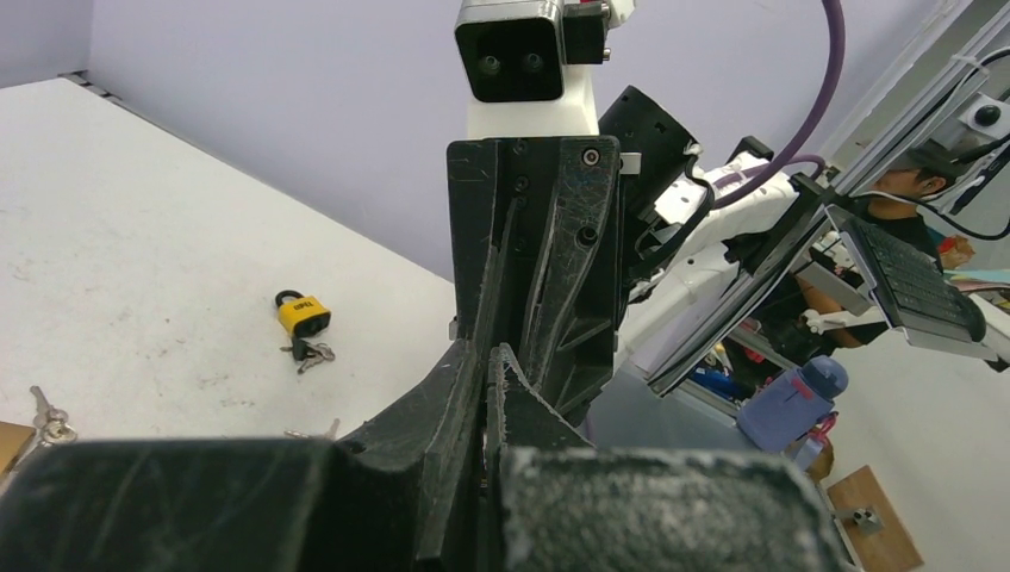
Prompt: If the key located at (50, 414) were moved slightly leftward in the frame, would it get farther from the small padlock located at (303, 316) in the image?
a) no b) yes
Response: b

Prompt: To wedge a folded napkin into the gap between the small padlock located at (303, 316) and the key located at (50, 414), which side of the key located at (50, 414) should it go against, from the camera's view: right or left?
a) right b) left
Response: a

